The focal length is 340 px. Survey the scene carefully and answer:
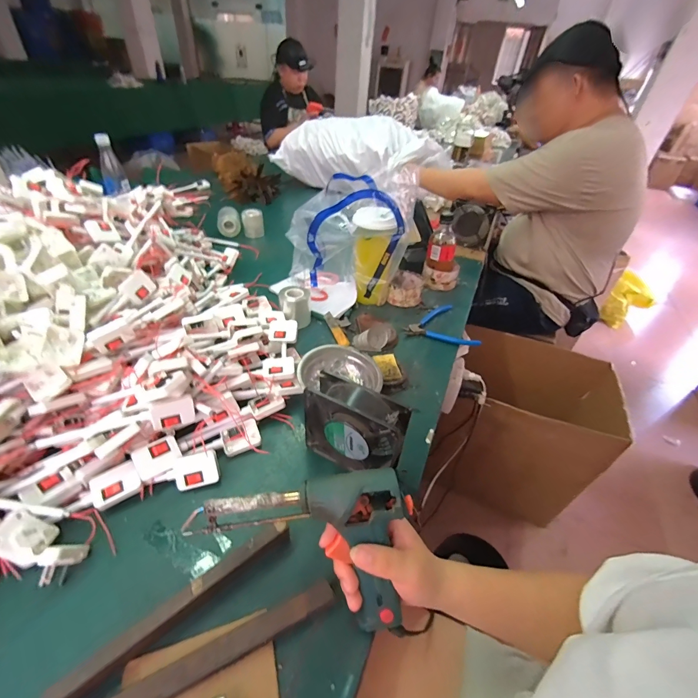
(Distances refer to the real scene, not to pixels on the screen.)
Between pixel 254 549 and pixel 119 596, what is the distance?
0.133 metres

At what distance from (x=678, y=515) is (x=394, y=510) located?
1708 mm

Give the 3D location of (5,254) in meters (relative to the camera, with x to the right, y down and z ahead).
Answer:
(-0.461, -0.126, 0.453)

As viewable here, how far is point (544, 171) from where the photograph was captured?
3.127ft

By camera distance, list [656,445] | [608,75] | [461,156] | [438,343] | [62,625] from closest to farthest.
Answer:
[62,625], [438,343], [608,75], [656,445], [461,156]

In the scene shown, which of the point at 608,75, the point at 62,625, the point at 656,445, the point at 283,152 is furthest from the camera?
the point at 656,445

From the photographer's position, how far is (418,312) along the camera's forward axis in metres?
0.744

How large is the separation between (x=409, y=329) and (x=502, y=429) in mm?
546

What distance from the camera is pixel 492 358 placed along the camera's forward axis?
128.3cm

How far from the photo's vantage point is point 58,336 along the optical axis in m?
0.418

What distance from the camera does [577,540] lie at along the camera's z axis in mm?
1222

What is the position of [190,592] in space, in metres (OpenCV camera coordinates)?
(-0.142, 0.219, 0.302)

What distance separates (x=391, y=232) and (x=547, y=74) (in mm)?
911

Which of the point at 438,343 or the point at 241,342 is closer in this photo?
the point at 241,342

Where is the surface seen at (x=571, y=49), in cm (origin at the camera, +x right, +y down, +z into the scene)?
(62.6, -84.3, 95.7)

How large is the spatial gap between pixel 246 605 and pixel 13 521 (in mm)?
245

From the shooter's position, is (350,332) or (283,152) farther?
(283,152)

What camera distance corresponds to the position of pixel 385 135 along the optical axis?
126.8 centimetres

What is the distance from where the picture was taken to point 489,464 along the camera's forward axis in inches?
44.17

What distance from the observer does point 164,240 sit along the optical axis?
0.685 metres

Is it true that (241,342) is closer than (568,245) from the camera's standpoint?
Yes

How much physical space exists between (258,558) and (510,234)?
4.087 feet

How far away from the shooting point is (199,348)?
522mm
